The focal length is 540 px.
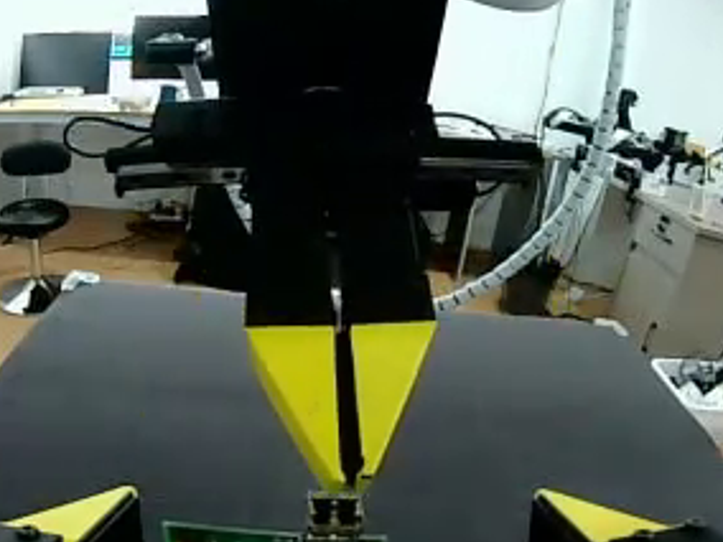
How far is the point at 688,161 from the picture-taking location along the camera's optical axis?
1.840 meters

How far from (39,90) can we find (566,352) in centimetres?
308.5

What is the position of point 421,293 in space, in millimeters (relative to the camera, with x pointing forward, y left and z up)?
(134, -15, -6)

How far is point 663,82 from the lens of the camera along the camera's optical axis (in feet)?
8.743

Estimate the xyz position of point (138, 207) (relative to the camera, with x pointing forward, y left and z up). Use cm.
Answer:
(292.6, 129.3, 38.4)

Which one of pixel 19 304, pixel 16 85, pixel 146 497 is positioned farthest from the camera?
pixel 16 85

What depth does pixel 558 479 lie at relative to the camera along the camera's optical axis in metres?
0.383

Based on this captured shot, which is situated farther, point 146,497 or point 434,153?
point 146,497

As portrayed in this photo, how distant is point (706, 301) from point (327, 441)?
204.6 centimetres

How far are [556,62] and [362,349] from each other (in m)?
3.121

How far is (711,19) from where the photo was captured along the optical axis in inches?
98.58

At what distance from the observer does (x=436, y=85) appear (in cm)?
276.3

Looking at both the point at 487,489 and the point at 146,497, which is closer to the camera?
the point at 146,497

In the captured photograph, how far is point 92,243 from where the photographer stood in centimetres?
253.3

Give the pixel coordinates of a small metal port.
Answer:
[329,512]

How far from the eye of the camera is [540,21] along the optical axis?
8.797 ft

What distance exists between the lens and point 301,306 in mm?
127

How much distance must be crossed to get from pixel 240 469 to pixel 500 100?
9.268 feet
